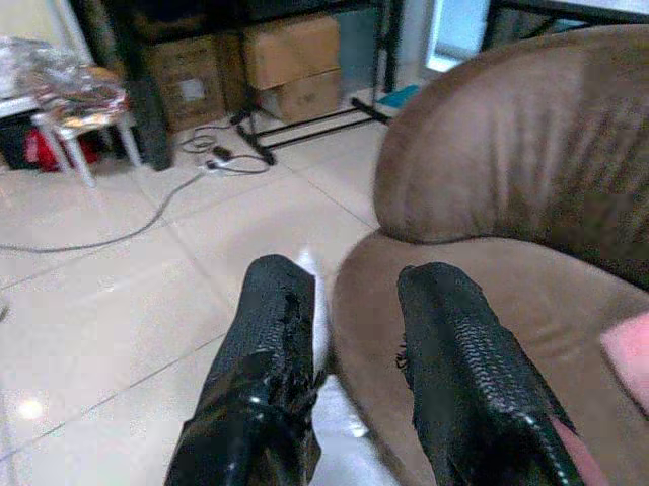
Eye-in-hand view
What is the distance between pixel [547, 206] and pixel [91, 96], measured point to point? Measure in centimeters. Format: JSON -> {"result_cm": 151.5}
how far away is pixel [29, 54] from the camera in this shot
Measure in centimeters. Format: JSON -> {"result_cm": 146.2}
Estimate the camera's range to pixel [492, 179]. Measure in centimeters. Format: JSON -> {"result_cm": 73.4}
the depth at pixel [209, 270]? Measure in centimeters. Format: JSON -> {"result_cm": 126.5}
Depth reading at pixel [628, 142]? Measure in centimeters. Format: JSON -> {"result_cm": 65.9}
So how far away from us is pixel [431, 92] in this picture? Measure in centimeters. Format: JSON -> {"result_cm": 71.3}
